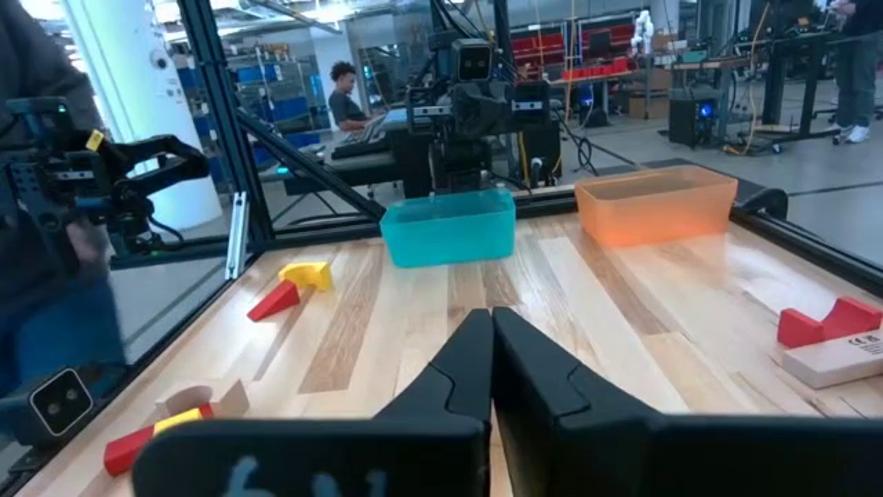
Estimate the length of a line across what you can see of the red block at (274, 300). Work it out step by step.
Actual size ≈ 6.3 cm
Opposite edges: (249, 313), (297, 289)
Apparent size = sqrt((297 - 249)^2 + (313 - 289)^2) = 54 px
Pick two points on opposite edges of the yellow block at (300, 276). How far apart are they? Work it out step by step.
Actual size ≈ 6.8 cm
Opposite edges: (279, 276), (330, 276)
Apparent size = 330 - 279 = 51 px
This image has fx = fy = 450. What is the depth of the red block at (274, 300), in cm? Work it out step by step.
Distance = focal length * actual size / apparent size = 450 * 6.3 / 54 = 52.5 cm
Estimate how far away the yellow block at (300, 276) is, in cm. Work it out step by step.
Distance = focal length * actual size / apparent size = 450 * 6.8 / 51 = 60.0 cm
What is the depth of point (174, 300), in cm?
64.2
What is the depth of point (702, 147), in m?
4.017
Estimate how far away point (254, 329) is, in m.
0.521
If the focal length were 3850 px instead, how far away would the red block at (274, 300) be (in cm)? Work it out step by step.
Distance = focal length * actual size / apparent size = 3850 * 6.3 / 54 = 449.2 cm
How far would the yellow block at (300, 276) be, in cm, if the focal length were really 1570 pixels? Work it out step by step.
Distance = focal length * actual size / apparent size = 1570 * 6.8 / 51 = 209.3 cm
